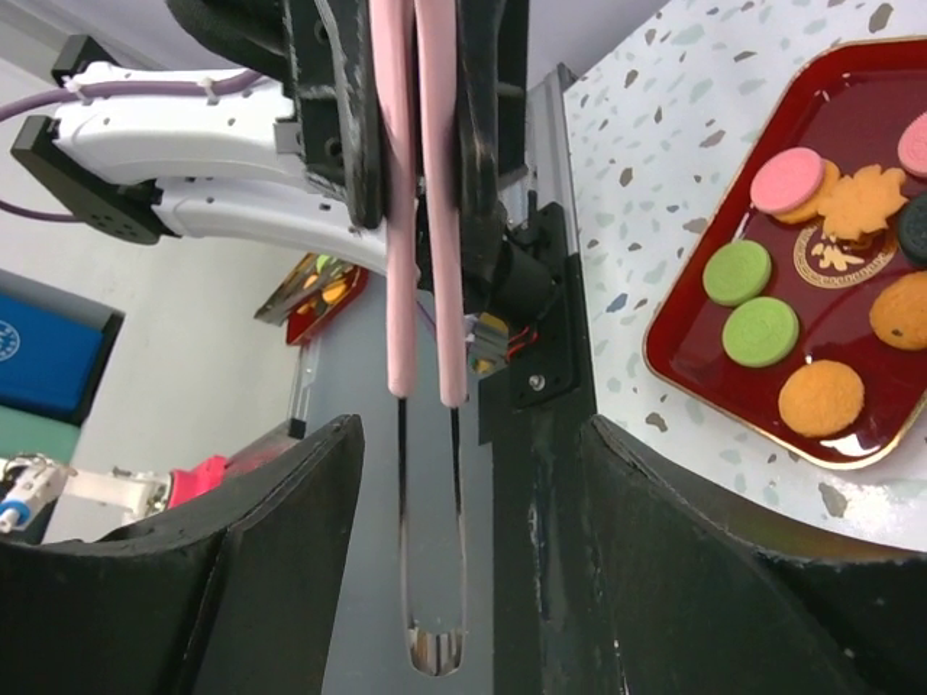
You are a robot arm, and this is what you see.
the green cookie at (739, 271) sideways correction: Right by 17.3 centimetres
fingertips to the red tray at (848, 107) along approach axis: 27.0 centimetres
hand lateral shift for the red tray at (848, 107): Right by 23.9 centimetres
